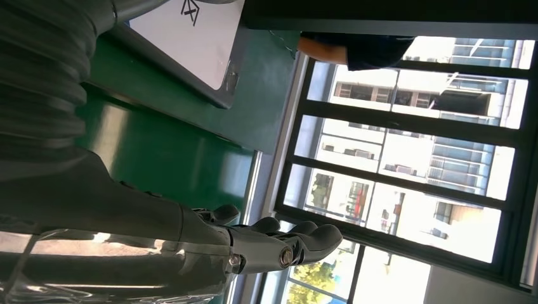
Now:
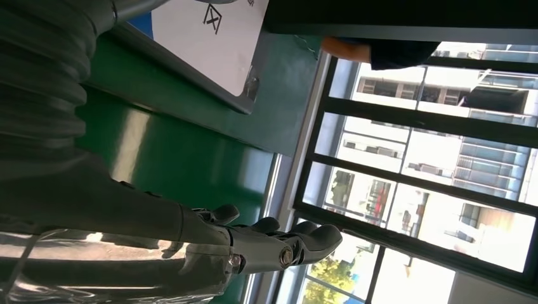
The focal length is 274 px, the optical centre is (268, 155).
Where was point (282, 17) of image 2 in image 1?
[260, 13]
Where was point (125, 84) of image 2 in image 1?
[101, 73]
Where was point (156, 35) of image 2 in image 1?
[132, 23]
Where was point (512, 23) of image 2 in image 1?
[471, 17]
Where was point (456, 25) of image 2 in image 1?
[423, 18]
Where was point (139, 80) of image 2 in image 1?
[116, 70]
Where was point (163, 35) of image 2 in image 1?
[140, 23]
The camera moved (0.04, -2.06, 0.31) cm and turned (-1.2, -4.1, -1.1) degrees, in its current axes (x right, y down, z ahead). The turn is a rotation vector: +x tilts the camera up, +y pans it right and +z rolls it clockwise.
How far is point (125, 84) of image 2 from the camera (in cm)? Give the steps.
Match in image 1: (101, 73)
Lens distortion: small
Without the rotation = (101, 73) rotated by (1.2, 4.1, 1.1) degrees = (127, 67)
Shift in y = 67 - 84 = -17 px
Pixels from centre = 67 - 155 = -88 px
Depth = (focal length * move down - pixels from centre * move ahead) / shift = (274 * (-2.06) - (-88) * 0.31) / (-17) = (-564.44 - (-27.28)) / (-17) = -537.16 / (-17) = 31.6 cm
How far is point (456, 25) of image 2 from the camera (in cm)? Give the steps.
Match in image 1: (423, 18)
Lens distortion: small
Without the rotation = (423, 18) rotated by (1.2, 4.1, 1.1) degrees = (455, 8)
Shift in y = 8 - 25 = -17 px
Pixels from centre = 8 - 155 = -147 px
Depth = (focal length * move down - pixels from centre * move ahead) / shift = (274 * (-2.06) - (-147) * 0.31) / (-17) = (-564.44 - (-45.57)) / (-17) = -518.87 / (-17) = 30.5 cm
